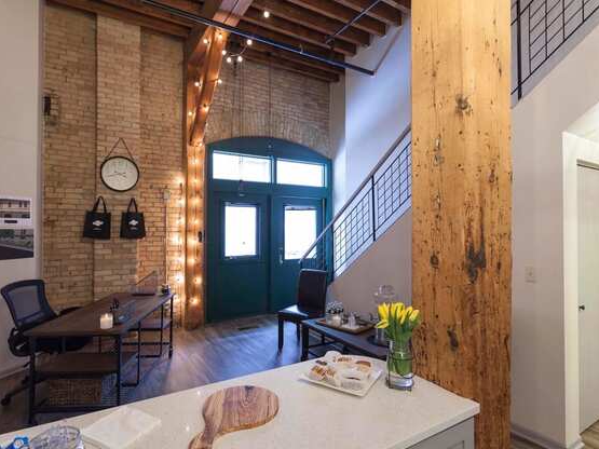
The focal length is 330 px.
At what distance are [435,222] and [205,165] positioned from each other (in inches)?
178

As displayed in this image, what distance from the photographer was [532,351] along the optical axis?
2543mm

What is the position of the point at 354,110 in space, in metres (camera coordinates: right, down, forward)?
(0.95, -2.00, 5.94)

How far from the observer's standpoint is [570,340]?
95.1 inches

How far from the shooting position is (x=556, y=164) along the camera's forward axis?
242 centimetres

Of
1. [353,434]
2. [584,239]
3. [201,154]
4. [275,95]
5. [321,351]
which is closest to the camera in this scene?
[353,434]

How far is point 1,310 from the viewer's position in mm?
3353

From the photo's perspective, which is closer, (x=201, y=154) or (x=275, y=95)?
(x=201, y=154)

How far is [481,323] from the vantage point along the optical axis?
132cm

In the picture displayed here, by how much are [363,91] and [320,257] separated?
10.1 feet

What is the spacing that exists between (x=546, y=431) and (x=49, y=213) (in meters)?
5.47

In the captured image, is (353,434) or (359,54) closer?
(353,434)

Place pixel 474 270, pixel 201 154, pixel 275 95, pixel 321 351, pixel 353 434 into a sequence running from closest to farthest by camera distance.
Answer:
pixel 353 434 → pixel 474 270 → pixel 321 351 → pixel 201 154 → pixel 275 95

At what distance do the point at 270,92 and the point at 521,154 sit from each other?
4.51m

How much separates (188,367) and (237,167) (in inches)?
129

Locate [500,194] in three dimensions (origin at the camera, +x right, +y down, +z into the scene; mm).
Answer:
(779, -116, 1352)

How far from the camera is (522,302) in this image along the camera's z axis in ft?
8.54

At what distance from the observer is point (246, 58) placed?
5.74 metres

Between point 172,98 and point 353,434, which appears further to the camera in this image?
point 172,98

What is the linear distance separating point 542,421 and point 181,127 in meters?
5.31

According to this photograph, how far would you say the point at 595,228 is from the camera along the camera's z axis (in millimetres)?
2785

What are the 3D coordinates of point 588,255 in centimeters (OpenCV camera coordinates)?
(223, 24, 273)

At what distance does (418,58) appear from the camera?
1482 millimetres
